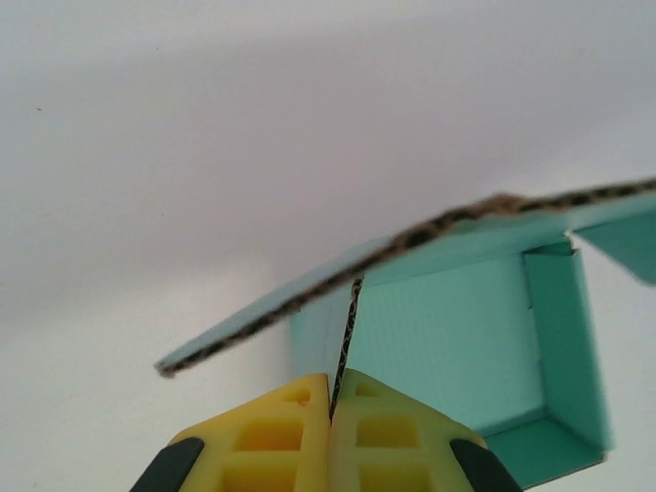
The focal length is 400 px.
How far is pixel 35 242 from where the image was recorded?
21.4cm

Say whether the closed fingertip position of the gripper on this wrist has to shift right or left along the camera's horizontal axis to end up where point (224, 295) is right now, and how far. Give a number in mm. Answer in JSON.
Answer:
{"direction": "left", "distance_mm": 58}

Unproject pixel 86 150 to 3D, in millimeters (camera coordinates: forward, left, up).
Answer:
(231, 138, 56)

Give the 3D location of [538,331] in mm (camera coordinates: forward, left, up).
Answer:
(249, -133, -53)

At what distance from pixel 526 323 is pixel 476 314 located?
3.5 centimetres

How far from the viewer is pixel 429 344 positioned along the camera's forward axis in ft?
0.767

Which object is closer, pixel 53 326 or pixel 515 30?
pixel 53 326

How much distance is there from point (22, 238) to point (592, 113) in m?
0.396

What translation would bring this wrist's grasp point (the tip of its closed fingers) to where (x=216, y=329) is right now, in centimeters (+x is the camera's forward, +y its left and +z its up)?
(12.7, 6.1, -1.1)

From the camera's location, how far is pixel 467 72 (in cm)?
29.6

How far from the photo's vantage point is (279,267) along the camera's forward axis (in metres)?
0.234

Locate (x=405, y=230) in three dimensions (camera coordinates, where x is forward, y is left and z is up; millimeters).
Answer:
(252, -51, 10)

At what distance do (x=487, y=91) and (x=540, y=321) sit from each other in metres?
0.168

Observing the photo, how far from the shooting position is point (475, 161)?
0.912ft

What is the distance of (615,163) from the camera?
301 mm

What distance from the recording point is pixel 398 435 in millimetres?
71

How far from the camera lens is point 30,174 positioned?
22.2 centimetres

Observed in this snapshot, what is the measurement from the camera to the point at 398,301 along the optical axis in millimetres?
235

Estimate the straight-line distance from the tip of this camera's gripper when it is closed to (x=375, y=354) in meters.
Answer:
0.139

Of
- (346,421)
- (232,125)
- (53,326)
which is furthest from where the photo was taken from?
(232,125)

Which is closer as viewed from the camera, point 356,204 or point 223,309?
point 223,309

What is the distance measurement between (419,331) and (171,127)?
7.58 inches

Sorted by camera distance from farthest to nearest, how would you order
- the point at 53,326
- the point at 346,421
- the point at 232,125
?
the point at 232,125
the point at 53,326
the point at 346,421

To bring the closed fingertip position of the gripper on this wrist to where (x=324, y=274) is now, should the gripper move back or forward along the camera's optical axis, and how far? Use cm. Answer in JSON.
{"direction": "forward", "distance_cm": 14.2}

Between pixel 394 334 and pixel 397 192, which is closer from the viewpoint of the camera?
pixel 394 334

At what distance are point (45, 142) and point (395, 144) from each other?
0.212 m

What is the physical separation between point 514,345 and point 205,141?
8.91 inches
